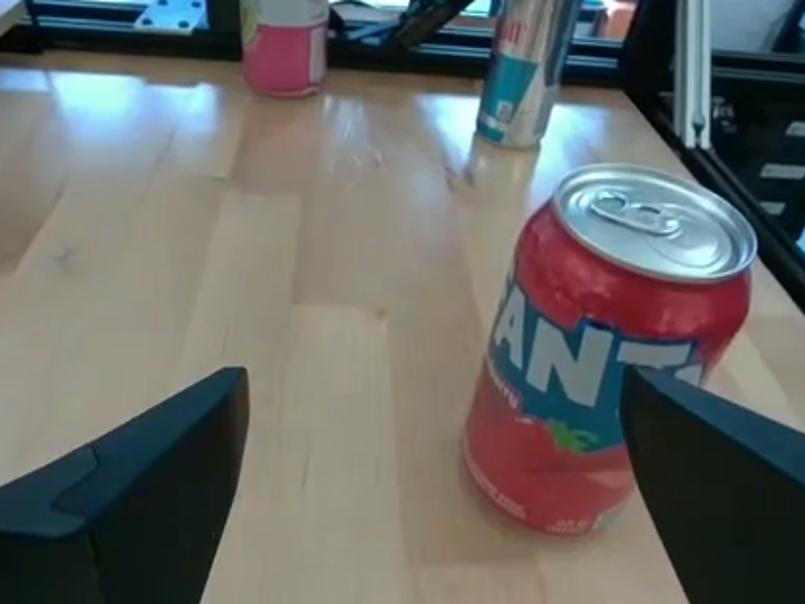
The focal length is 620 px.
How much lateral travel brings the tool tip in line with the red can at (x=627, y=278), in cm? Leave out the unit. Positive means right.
5.6

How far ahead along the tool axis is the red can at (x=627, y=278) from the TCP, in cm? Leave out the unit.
5.2

